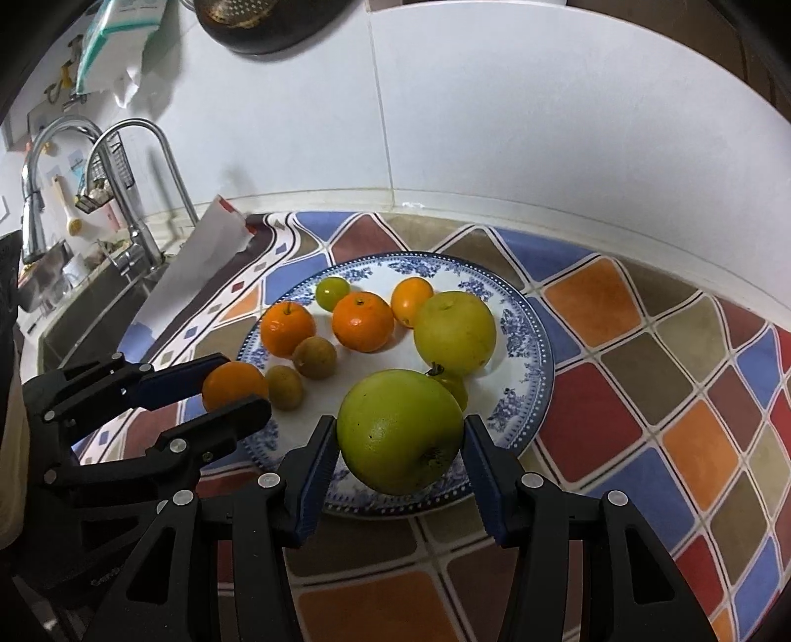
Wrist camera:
<question>Tell me if the orange near (364, 322) is wider than 6cm.</question>
<answer>No.</answer>
<question>Do you think the orange near (364, 322) or the plate is closer to the camera?</question>
<answer>plate</answer>
